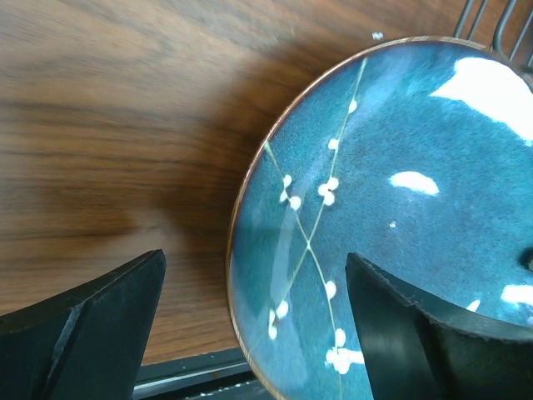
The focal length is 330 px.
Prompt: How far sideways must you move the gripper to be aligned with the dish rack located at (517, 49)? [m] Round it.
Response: 0.21 m right.

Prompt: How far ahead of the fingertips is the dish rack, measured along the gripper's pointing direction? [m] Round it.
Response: Approximately 0.19 m.

